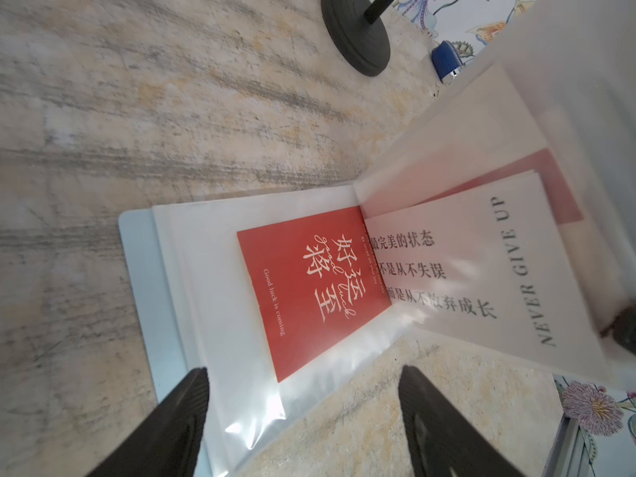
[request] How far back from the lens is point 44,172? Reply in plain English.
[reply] In camera coordinates, point 44,172 has a depth of 0.122 m.
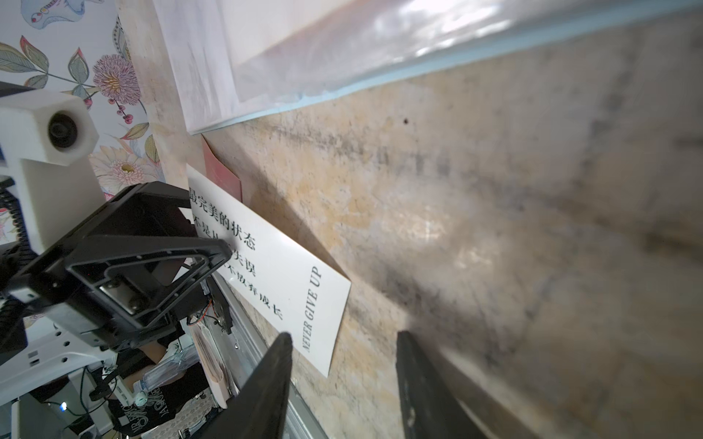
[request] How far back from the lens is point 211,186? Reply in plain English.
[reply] In camera coordinates, point 211,186 has a depth of 0.166 m.
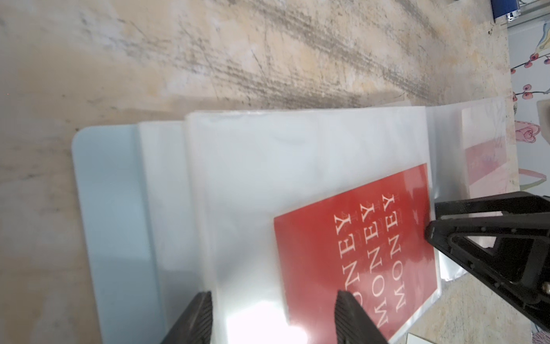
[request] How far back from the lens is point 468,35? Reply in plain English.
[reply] In camera coordinates, point 468,35 has a depth of 0.364 m.
